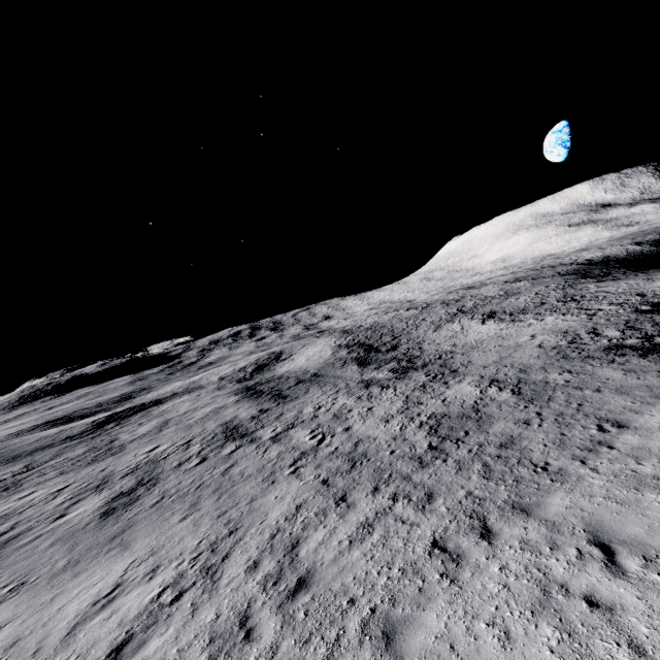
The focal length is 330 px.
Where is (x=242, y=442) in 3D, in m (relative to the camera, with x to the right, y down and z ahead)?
(-5.55, 7.20, 21.03)

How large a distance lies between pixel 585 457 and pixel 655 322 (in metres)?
24.0

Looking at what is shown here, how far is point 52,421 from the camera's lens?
6819 centimetres

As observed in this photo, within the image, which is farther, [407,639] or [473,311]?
[473,311]

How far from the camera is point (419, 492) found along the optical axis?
9.66 metres

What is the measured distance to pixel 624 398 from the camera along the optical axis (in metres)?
12.6

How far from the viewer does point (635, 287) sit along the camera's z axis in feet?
128

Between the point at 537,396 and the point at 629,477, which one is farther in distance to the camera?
the point at 537,396

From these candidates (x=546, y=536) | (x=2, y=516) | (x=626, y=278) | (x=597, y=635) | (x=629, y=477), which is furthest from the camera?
(x=626, y=278)

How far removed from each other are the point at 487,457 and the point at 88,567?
13942mm

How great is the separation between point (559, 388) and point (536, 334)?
1727 centimetres

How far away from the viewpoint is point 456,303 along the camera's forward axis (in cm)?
6550

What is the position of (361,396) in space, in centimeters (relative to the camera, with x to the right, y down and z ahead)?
(233, 493, 2445)

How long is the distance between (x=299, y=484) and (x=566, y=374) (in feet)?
49.4

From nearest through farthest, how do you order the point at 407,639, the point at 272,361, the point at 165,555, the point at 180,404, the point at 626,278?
the point at 407,639, the point at 165,555, the point at 180,404, the point at 626,278, the point at 272,361

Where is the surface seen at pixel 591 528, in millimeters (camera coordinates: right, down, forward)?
(4945, 3755, 6242)

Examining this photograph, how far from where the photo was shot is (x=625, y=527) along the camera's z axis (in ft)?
19.7

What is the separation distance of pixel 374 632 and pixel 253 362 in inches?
2447

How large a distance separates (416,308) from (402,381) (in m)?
53.1

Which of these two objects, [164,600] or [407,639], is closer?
[407,639]

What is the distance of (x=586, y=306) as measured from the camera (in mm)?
36531

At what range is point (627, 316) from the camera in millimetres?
28703

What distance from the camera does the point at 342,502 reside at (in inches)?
410
